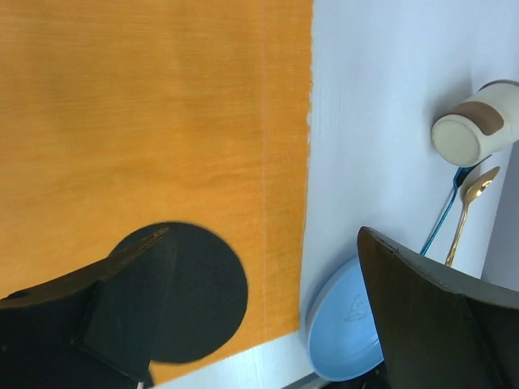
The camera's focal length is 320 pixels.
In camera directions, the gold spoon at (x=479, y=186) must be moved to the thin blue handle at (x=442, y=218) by 2.3 in left, 1.8 in down and 0.3 in back.
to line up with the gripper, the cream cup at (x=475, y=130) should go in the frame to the left.
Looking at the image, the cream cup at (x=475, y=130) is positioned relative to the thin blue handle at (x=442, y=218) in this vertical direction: up.
